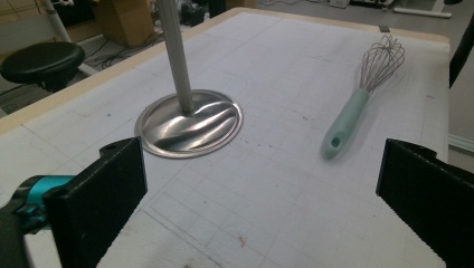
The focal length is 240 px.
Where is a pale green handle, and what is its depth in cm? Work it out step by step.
Location: (340, 132)
Edge pixels: (337, 118), (354, 128)
Size in the image = sqrt((354 - 337)^2 + (128 - 118)^2) = 20 px
Actual size: about 2.3 cm
Distance = focal length * actual size / size in the image = 240 * 2.3 / 20 = 27.6 cm
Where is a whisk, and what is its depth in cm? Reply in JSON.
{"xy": [384, 58], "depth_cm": 45.7}
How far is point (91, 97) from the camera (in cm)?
39.6
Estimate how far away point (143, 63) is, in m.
0.480
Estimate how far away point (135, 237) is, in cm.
21.8
